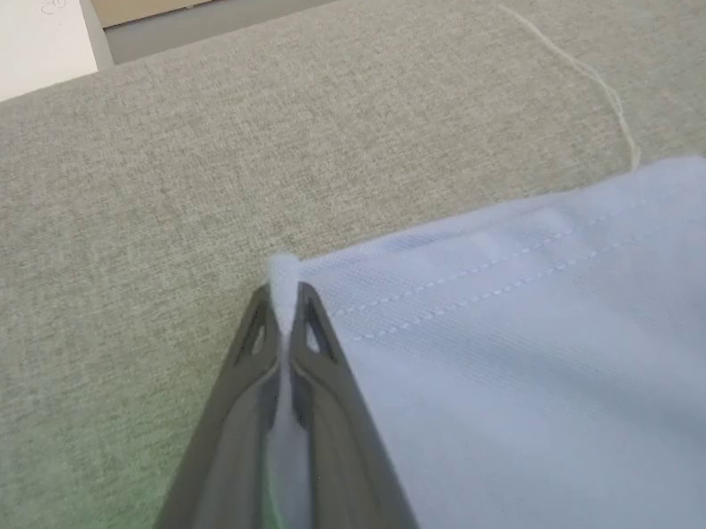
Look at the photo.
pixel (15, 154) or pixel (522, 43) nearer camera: pixel (15, 154)
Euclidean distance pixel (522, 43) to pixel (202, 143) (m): 0.11
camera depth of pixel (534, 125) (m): 0.13
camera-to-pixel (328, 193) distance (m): 0.12
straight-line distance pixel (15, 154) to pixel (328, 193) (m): 0.09
